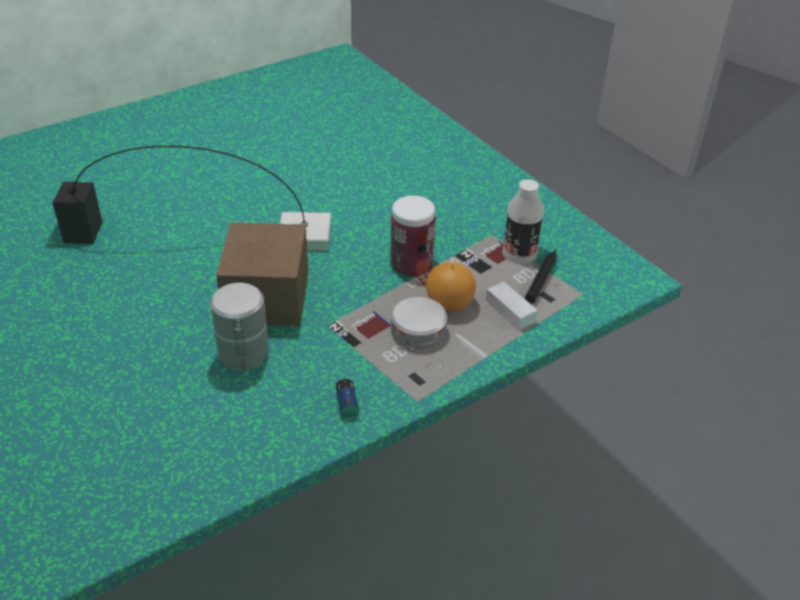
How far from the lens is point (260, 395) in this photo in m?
1.29

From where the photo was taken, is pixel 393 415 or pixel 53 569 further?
pixel 393 415

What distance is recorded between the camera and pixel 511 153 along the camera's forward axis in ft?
10.67

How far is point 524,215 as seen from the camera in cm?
145.8

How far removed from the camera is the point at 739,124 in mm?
3440

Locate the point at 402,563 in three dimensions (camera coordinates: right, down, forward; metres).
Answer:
(0.005, 0.575, 1.990)

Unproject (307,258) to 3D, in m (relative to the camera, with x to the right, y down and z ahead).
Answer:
(-0.149, -0.067, 1.469)

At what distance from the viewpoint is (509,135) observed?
3.35m

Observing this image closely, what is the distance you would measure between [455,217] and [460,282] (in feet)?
0.86

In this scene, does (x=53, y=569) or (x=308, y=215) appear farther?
(x=308, y=215)

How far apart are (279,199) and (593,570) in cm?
105.7

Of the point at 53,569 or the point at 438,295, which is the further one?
the point at 438,295

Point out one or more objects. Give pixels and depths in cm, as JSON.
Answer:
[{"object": "marker", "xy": [541, 278], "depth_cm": 146.5}, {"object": "block", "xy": [511, 305], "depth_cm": 140.3}]

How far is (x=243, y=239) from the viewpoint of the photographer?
55.00 inches

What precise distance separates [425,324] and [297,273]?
0.20 m

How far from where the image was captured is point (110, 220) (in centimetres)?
158.8

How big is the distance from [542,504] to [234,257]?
1089 millimetres

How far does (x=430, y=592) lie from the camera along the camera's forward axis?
193.8 cm
